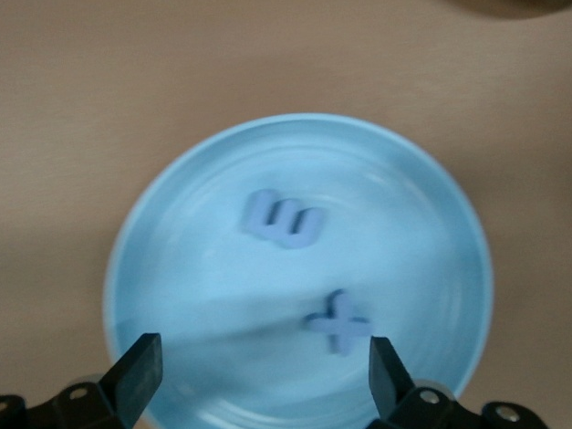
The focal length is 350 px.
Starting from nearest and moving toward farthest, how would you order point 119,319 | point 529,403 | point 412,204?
1. point 119,319
2. point 412,204
3. point 529,403

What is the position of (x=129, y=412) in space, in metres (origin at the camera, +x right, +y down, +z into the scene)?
(-0.054, 0.068, 0.119)

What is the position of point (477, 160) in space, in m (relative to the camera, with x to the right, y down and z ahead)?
(0.112, -0.032, 0.205)

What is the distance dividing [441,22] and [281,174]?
122 millimetres

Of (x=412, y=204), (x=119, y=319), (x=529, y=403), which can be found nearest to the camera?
(x=119, y=319)

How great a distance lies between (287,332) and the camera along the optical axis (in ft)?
0.66

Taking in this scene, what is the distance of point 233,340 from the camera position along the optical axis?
0.653ft

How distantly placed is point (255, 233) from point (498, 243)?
14.7cm

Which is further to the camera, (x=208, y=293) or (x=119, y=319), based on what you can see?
(x=208, y=293)

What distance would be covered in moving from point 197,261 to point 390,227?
0.355 ft

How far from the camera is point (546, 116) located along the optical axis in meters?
0.20

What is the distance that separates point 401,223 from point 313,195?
0.172ft

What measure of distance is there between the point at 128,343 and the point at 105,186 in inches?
3.26

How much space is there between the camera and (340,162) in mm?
188

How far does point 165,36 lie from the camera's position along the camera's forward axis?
0.600 feet

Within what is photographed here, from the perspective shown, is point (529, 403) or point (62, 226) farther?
point (529, 403)

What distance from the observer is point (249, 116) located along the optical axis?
191mm

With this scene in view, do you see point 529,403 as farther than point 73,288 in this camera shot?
Yes

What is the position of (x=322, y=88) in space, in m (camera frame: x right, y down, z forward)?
(0.020, -0.069, 0.193)

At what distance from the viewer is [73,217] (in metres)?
0.19

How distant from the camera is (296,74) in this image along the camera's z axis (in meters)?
0.19

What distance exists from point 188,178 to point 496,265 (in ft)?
0.61

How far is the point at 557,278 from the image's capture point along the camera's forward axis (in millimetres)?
218
